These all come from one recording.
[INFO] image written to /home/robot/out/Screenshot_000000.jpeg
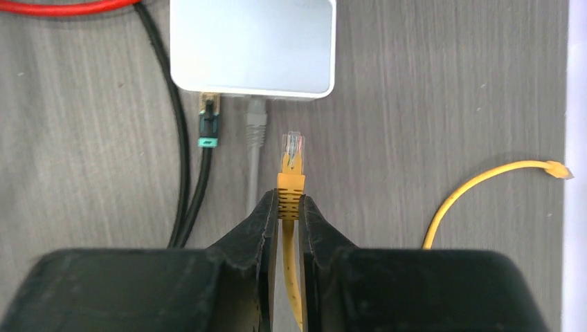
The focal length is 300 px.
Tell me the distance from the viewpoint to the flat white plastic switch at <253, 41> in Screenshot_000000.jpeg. 186 mm
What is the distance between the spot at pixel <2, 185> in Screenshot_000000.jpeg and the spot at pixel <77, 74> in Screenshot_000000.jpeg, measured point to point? 78 mm
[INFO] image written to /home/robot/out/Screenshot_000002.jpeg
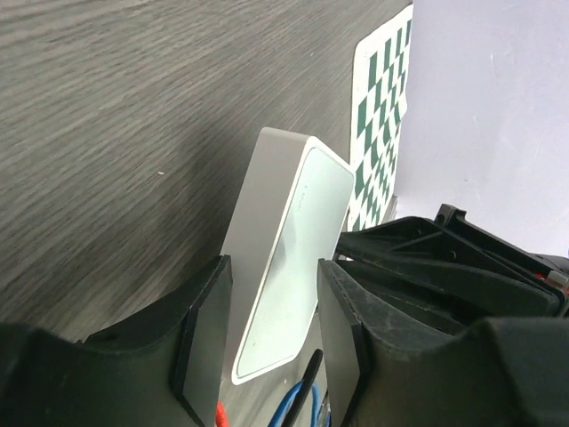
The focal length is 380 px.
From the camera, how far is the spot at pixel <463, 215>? 264 mm
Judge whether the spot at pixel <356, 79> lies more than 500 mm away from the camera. no
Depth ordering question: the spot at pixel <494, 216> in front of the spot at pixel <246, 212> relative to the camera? no
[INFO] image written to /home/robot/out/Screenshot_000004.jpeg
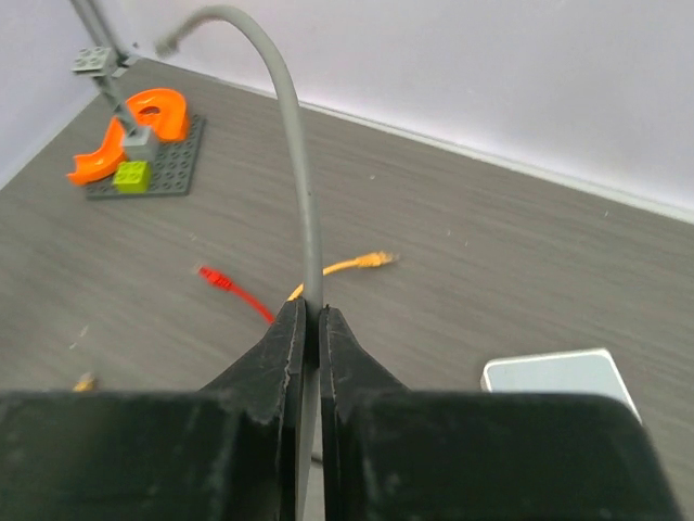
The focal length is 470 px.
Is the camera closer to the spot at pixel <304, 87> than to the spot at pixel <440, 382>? no
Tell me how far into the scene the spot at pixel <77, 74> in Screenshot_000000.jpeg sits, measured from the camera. 180 mm
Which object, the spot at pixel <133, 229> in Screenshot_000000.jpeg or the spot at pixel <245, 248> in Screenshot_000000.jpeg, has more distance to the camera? the spot at pixel <133, 229> in Screenshot_000000.jpeg
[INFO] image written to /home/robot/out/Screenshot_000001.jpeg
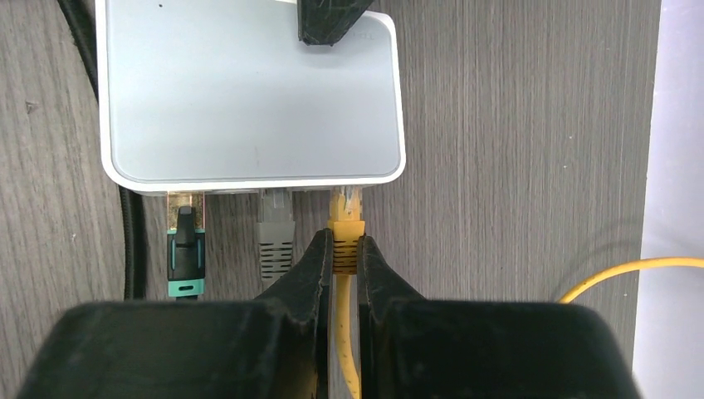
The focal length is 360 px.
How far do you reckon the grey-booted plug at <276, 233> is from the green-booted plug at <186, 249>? 31 mm
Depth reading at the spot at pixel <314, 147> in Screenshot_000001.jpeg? 127 mm
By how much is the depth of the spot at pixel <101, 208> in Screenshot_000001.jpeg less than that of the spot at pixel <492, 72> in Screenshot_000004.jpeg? 336 mm
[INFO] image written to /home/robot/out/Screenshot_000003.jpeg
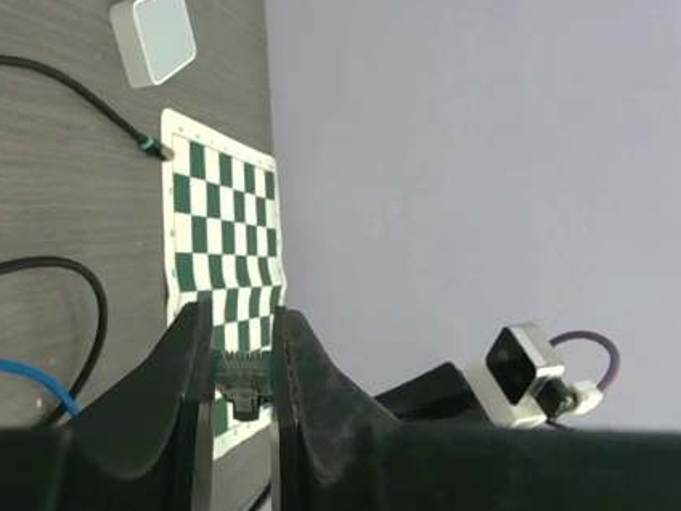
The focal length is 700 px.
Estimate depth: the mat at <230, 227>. 760 mm
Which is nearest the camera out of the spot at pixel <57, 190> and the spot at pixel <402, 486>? the spot at pixel <402, 486>
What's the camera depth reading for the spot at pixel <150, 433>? 76 mm
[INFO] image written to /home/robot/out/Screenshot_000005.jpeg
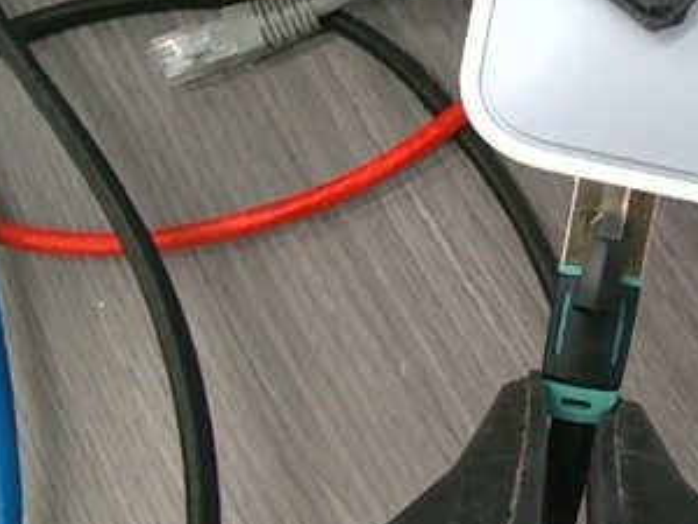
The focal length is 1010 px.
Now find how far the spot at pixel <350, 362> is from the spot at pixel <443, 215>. 44 mm
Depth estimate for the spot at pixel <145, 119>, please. 289 mm
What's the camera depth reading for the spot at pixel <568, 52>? 123 mm
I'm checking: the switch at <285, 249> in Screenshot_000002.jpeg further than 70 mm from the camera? yes
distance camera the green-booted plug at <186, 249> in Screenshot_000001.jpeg 118 mm
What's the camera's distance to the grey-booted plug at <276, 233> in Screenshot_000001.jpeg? 134 mm
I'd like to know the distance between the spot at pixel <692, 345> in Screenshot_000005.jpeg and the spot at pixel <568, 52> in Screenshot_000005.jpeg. 128 mm
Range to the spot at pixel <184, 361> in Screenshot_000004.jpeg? 435 mm
